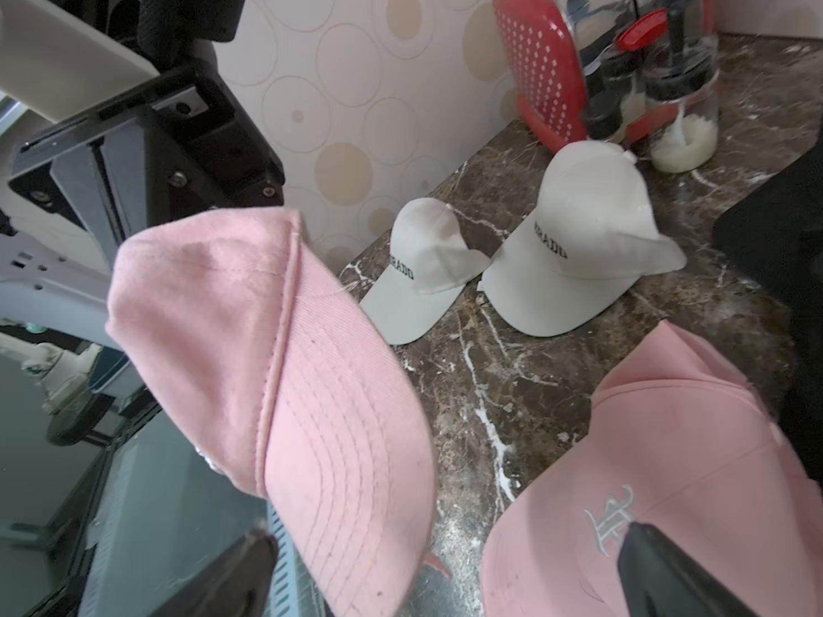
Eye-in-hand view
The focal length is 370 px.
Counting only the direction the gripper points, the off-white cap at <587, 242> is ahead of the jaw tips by 28.1 centimeters.
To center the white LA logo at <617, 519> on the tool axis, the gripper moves 9.5 centimeters to the right and 9.9 centimeters down.
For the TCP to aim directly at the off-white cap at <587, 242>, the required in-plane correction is 12.4 centimeters to the right and 0.3 centimeters up.
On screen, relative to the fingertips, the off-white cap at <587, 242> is higher.
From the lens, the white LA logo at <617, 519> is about 21.7 centimeters away.
